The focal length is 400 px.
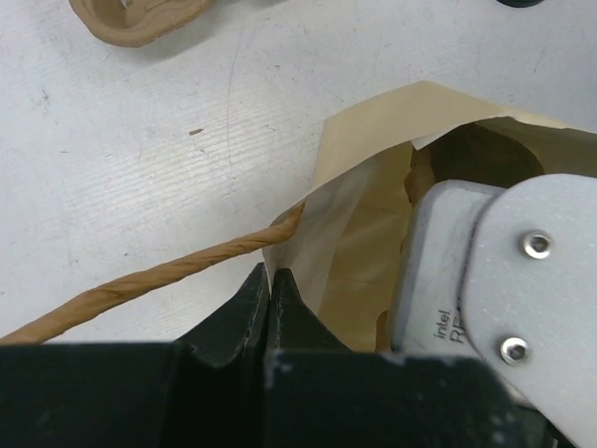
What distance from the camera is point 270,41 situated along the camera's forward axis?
1.118 feet

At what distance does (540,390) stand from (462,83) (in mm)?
357

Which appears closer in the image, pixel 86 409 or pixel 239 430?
pixel 86 409

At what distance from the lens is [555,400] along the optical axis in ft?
0.231

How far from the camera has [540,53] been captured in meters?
0.379

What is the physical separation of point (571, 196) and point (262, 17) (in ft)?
1.068

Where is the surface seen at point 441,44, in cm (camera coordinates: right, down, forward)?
(13.0, -16.3, 36.4)

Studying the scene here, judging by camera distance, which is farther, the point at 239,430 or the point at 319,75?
the point at 319,75

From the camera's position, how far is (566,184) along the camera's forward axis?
0.073m

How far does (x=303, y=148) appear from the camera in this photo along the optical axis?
0.356 meters

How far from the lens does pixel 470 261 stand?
7.6cm

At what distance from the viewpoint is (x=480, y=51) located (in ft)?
1.214

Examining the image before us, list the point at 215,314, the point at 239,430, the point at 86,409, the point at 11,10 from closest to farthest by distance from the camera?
the point at 86,409, the point at 239,430, the point at 215,314, the point at 11,10

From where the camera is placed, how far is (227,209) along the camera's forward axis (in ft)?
1.153

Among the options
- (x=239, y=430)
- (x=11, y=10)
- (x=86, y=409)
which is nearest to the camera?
(x=86, y=409)

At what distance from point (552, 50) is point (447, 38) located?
0.347 feet

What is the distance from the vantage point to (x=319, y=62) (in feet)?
1.145

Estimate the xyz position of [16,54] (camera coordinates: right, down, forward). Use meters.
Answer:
(-0.228, -0.137, 0.312)

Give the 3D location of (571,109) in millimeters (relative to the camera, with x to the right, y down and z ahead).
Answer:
(265, -111, 390)

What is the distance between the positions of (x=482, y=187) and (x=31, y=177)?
35.9 cm

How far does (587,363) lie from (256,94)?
319mm

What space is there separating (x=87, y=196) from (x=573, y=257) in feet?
1.146
